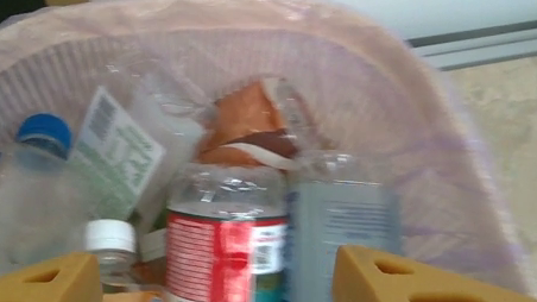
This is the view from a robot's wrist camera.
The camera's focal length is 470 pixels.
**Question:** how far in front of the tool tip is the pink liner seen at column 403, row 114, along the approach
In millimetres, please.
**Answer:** 143mm.

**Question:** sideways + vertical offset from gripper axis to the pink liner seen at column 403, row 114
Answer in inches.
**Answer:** Right by 3.9in, down by 1.6in.

